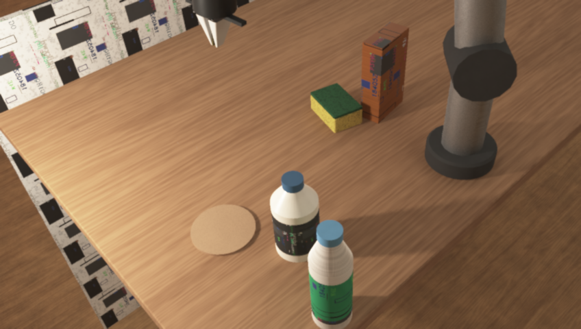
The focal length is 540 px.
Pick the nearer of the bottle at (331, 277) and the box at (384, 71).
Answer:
The bottle.
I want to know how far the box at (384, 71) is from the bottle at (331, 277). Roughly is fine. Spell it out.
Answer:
Eighteen inches.
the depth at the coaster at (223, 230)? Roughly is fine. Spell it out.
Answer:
Thirty-three inches.
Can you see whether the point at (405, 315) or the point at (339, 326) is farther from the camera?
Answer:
The point at (405, 315).
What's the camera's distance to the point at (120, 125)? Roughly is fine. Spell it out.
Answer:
Forty-two inches.
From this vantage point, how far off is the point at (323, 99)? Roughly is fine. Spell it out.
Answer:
Forty inches.
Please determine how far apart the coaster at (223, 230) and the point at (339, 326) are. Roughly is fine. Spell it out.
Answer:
Ten inches.
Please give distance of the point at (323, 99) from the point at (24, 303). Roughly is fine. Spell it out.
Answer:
Fifty-two inches.
